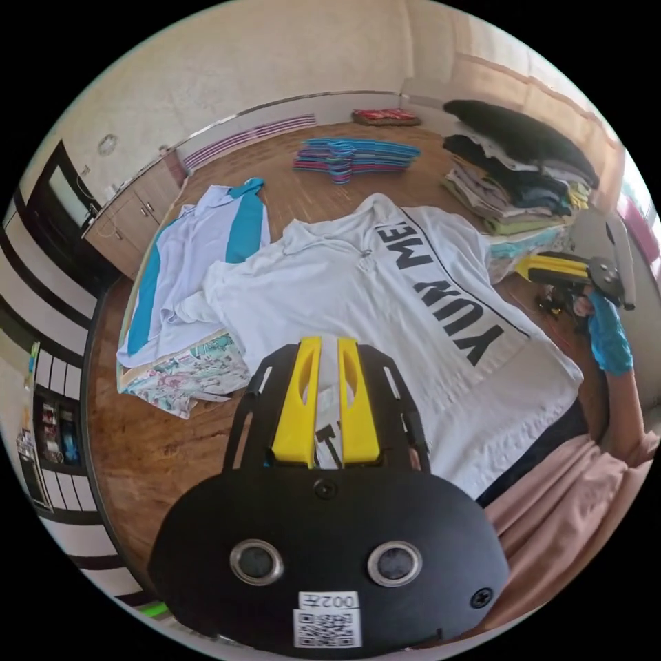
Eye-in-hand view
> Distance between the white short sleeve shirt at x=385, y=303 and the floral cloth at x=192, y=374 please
471 millimeters
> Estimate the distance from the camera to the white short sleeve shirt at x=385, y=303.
306 millimeters
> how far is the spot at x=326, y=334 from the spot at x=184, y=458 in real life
1064 millimeters
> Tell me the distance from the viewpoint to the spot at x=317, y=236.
385 millimeters
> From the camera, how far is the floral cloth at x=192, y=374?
403 millimeters
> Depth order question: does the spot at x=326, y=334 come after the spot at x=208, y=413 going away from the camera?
nope
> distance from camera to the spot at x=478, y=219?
417 millimeters
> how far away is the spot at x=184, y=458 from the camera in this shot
698 millimeters
